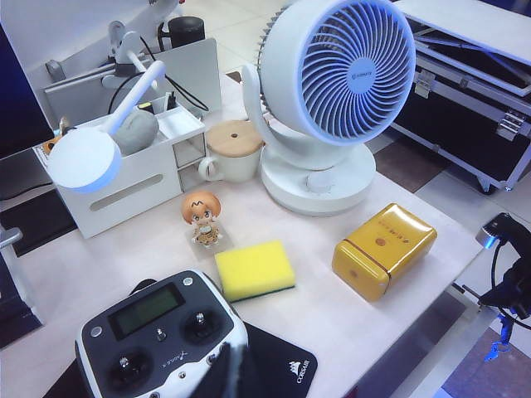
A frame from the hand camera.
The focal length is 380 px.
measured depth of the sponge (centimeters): 53.0
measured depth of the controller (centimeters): 43.8
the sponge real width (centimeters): 10.1
